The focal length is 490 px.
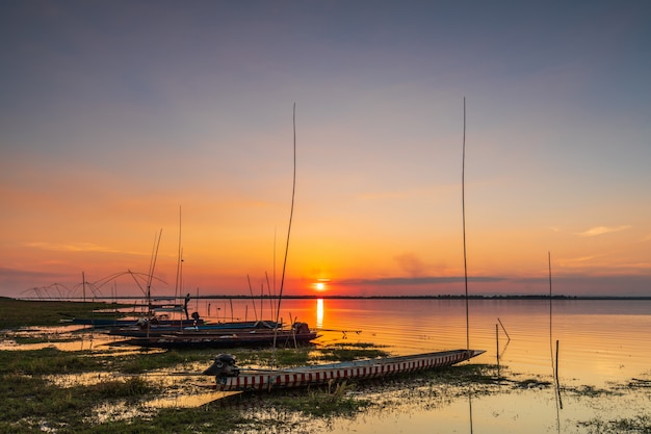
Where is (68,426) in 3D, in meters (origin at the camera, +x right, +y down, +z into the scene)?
(-7.12, 5.78, 13.67)

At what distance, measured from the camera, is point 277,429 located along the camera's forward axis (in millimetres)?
14234

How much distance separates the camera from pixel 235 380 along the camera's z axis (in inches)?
698

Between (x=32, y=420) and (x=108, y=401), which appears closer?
(x=32, y=420)

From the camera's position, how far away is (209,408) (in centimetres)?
1627

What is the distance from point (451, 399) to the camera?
19328 millimetres

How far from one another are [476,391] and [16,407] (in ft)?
55.6

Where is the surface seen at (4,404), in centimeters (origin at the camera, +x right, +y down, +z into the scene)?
(-1024, 597, 1577)

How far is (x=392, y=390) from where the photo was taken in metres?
20.5

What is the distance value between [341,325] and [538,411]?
185 feet

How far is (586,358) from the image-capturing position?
110 feet

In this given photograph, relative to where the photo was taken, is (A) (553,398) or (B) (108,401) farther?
(A) (553,398)

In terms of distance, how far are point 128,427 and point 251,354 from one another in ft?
60.3

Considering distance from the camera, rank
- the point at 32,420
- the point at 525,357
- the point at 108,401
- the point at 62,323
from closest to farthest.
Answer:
the point at 32,420, the point at 108,401, the point at 525,357, the point at 62,323

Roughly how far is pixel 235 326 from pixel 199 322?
8.86m

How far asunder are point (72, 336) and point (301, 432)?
116 ft

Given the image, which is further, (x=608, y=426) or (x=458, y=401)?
(x=458, y=401)

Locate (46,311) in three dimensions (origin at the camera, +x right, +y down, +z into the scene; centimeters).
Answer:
(-4426, 1500, 7838)

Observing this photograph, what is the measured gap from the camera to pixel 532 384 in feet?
74.7

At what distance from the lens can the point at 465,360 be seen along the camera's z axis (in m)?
29.2

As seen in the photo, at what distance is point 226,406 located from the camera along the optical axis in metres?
16.8

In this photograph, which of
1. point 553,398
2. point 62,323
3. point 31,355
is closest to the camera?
point 553,398

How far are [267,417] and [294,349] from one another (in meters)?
20.9
